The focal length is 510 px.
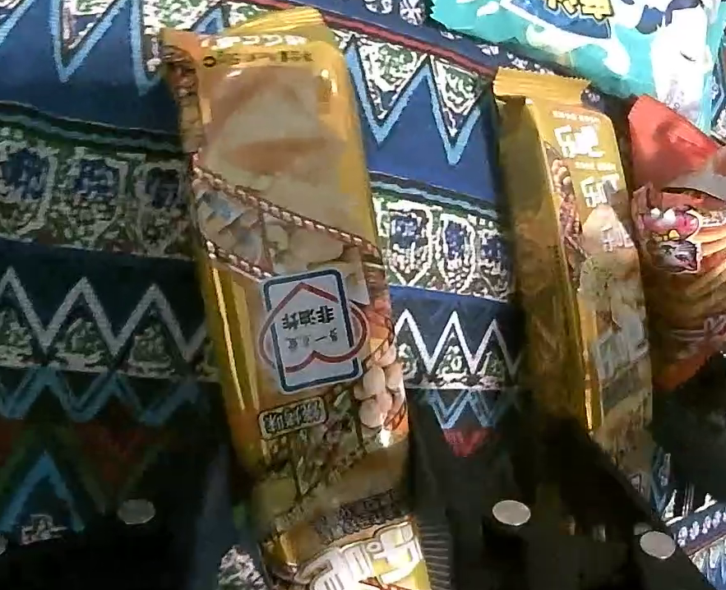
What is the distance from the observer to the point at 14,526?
0.092 metres

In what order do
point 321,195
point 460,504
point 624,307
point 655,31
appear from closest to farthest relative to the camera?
point 460,504
point 321,195
point 624,307
point 655,31

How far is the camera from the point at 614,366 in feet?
0.458

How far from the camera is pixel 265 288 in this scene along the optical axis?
0.100m

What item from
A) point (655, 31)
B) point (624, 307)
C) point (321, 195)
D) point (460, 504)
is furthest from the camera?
point (655, 31)

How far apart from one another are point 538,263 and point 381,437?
77 mm

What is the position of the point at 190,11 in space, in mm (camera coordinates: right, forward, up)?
(-46, 116, 77)

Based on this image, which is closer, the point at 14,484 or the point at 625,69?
the point at 14,484

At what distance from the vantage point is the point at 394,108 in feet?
0.481

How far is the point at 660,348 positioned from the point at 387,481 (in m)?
0.118

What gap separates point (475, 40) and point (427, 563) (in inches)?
6.35

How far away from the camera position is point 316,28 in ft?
0.367

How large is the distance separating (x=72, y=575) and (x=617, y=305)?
15.2 centimetres

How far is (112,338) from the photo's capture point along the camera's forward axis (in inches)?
4.32

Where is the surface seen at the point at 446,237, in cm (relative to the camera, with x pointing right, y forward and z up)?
(2.6, 15.4, 1.8)

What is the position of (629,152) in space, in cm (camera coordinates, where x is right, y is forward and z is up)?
(11.2, 18.3, 5.8)

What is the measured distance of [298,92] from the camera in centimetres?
10.3

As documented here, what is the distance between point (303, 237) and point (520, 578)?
75 millimetres

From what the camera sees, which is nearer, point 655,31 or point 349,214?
point 349,214

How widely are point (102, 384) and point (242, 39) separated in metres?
0.087

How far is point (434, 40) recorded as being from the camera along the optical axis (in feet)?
0.499

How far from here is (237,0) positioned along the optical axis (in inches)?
4.82

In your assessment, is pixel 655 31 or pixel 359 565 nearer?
pixel 359 565
